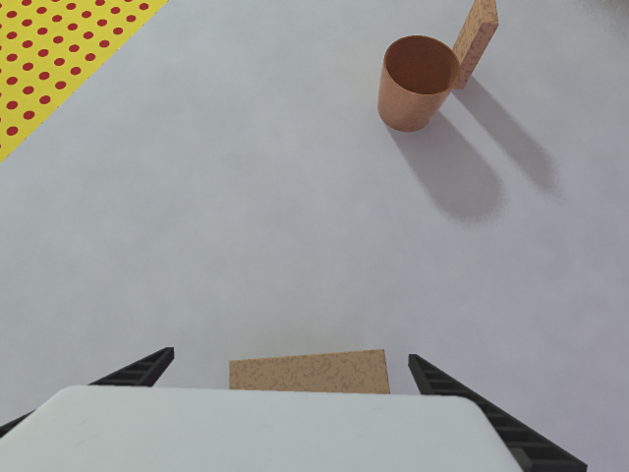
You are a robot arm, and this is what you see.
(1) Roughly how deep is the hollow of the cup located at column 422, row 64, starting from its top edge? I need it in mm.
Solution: 53 millimeters
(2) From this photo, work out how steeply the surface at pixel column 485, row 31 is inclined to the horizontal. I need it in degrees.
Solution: 90 deg
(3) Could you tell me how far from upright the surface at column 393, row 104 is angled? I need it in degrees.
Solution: 6 deg
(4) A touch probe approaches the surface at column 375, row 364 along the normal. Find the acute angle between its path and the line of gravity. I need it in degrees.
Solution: 0 deg
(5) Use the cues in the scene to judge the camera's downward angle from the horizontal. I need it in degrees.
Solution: 69 deg
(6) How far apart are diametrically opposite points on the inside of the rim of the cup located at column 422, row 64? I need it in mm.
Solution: 60 millimeters
